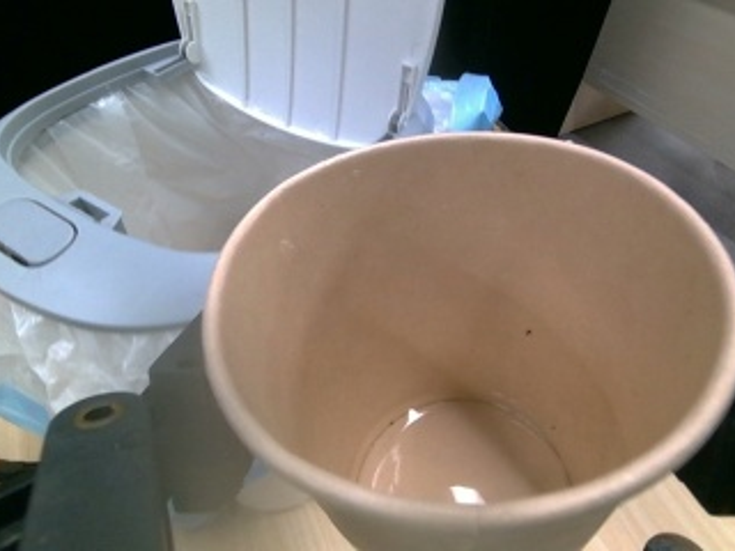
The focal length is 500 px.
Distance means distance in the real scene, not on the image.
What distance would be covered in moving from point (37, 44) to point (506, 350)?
50.91 inches

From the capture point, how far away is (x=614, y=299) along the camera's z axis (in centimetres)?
8.9

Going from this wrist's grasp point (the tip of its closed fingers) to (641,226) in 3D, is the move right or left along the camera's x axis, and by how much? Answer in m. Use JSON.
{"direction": "right", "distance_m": 0.030}

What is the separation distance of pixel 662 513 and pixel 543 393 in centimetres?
30.9

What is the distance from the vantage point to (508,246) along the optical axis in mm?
107

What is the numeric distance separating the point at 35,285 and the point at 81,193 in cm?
5.4

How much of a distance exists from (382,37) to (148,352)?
168mm

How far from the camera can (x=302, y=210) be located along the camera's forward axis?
89 millimetres

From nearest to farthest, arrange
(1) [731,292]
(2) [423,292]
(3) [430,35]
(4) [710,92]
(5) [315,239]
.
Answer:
(1) [731,292], (5) [315,239], (2) [423,292], (3) [430,35], (4) [710,92]

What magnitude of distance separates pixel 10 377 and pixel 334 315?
0.688 feet

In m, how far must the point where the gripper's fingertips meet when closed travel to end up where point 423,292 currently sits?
0.010

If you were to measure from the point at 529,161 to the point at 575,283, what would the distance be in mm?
26

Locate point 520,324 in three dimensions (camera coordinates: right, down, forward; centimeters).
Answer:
(3.7, 1.2, 12.0)

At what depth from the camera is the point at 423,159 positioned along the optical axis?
9.5 centimetres

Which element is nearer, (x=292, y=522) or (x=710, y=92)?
(x=292, y=522)

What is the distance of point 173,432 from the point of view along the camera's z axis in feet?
0.236

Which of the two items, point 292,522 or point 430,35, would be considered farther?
point 292,522

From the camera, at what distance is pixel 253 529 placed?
1.148 ft

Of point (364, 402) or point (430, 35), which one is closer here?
point (364, 402)

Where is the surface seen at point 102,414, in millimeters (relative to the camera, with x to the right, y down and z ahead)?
(-34, 18, 66)

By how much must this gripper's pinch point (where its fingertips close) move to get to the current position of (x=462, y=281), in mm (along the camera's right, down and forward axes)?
(7, -5, 7)

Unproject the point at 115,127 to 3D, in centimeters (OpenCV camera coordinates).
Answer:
(-14.1, -8.3, 28.8)

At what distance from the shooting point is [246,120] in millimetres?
312

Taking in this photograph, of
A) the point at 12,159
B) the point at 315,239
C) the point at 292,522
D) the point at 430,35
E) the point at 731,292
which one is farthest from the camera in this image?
the point at 292,522

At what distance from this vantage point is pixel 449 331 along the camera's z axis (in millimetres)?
131

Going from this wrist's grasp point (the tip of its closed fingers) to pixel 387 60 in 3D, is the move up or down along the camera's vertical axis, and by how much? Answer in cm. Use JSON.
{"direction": "up", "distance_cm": 10.7}

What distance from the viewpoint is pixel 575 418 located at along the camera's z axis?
11.1 centimetres
